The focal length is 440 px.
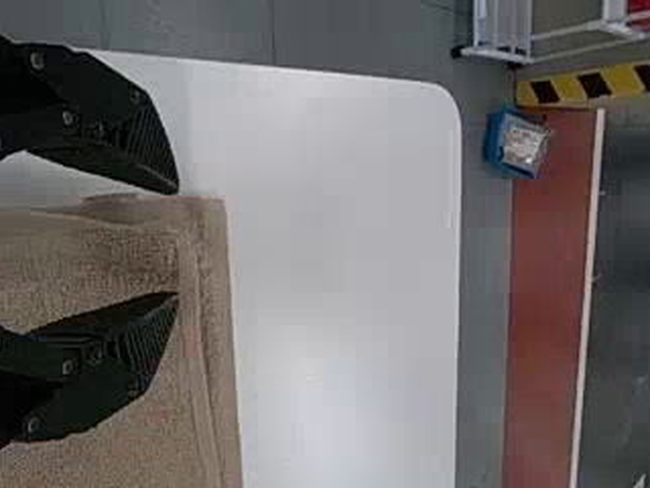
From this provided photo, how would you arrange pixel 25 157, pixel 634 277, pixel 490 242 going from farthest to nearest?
pixel 634 277 > pixel 490 242 > pixel 25 157

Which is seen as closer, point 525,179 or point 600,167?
point 525,179

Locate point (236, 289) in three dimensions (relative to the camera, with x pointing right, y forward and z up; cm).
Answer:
(-5.2, 26.1, -2.7)

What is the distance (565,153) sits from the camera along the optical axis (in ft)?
7.246

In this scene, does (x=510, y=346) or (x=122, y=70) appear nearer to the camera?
(x=122, y=70)

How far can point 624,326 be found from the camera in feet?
9.982

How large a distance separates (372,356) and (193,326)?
0.155 meters

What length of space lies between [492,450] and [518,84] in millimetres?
1712

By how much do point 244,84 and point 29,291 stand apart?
14.8cm

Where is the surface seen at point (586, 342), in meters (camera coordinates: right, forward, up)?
(1.586, 2.632, -0.599)

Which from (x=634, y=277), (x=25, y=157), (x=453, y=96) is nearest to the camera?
(x=25, y=157)

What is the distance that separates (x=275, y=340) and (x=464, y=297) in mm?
1663

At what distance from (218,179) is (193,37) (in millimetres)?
912

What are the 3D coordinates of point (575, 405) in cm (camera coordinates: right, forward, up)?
(154.8, 267.3, -99.8)

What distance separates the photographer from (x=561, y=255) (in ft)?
7.613

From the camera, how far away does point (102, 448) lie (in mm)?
221

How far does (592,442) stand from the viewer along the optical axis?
2.924 m

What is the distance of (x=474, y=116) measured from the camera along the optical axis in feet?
5.549

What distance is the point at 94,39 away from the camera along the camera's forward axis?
886 mm

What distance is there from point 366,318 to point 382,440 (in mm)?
111

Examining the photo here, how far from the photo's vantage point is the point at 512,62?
5.769 feet

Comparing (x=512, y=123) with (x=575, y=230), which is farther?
(x=575, y=230)

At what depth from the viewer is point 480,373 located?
197.5cm
